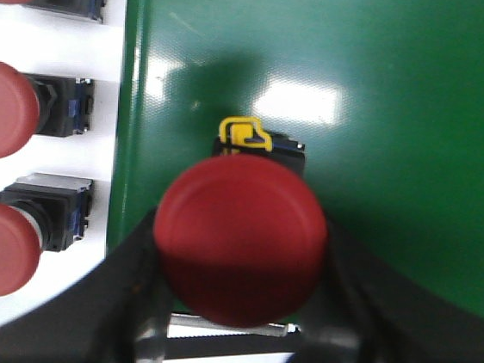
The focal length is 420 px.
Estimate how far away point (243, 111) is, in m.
0.165
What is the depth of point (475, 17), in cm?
16.2
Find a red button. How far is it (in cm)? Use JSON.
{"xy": [241, 233], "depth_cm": 9.6}
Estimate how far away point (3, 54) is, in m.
0.229
